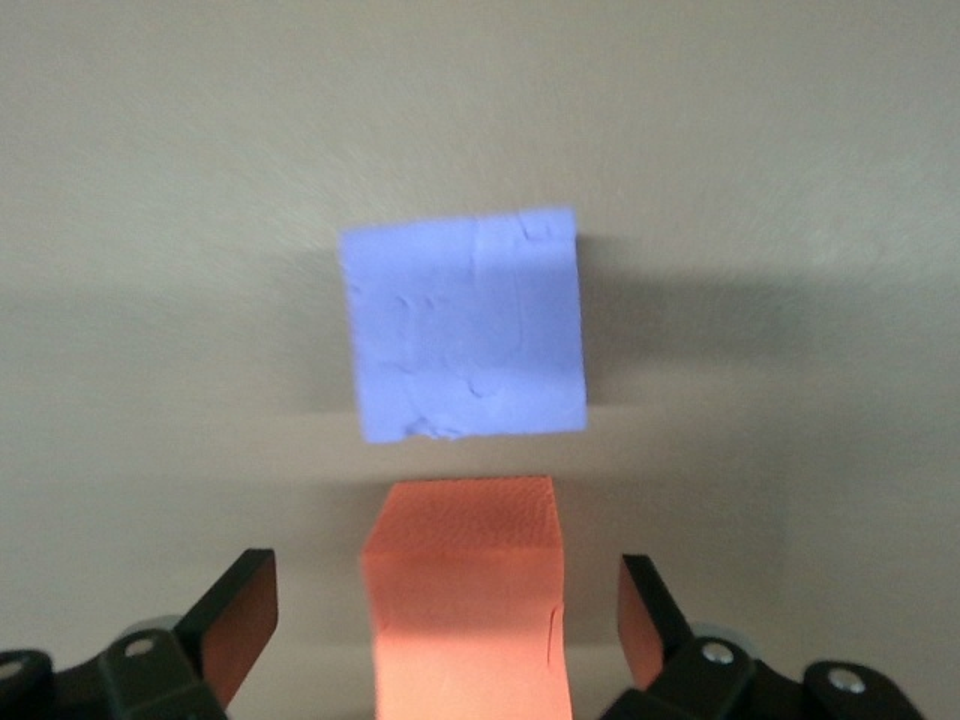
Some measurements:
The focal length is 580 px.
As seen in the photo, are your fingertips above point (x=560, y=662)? Yes.
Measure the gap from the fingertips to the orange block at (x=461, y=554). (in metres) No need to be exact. About 0.01 m.
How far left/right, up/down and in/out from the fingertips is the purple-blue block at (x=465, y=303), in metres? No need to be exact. 0.01 m right, then 0.08 m up, then 0.00 m back.
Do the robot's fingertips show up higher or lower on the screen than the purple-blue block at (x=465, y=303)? Lower.
